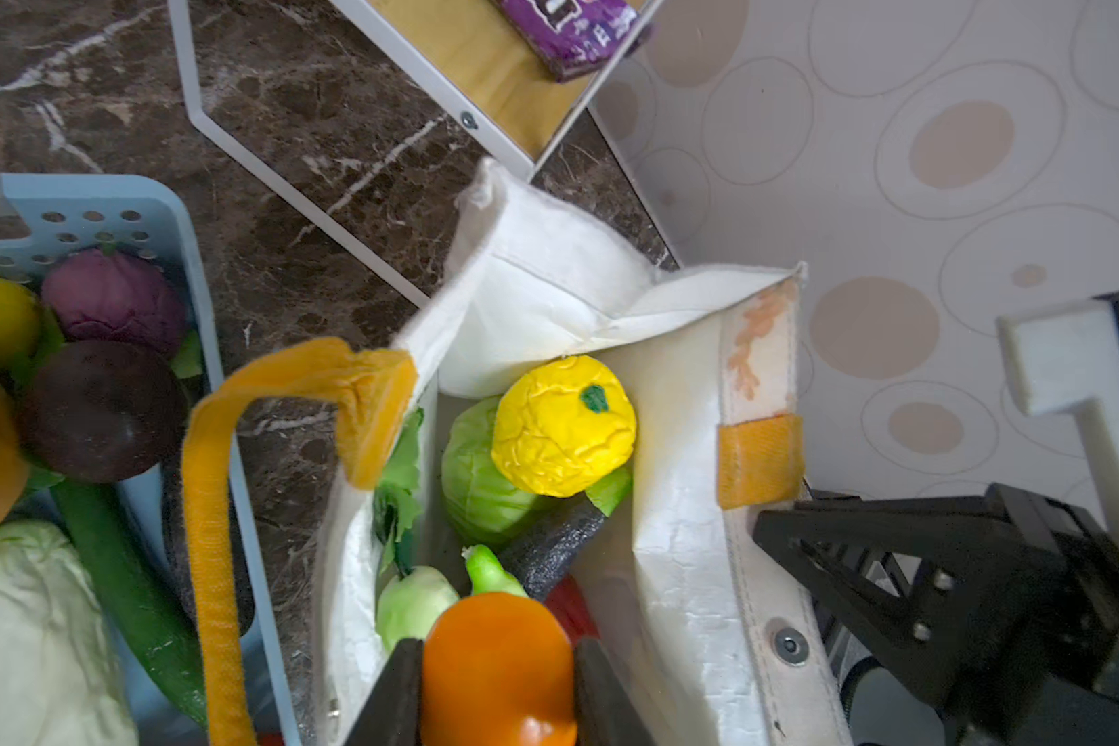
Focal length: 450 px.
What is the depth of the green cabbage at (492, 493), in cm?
26.4
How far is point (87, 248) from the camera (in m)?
0.230
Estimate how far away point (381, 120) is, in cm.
37.8
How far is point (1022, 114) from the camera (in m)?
0.326
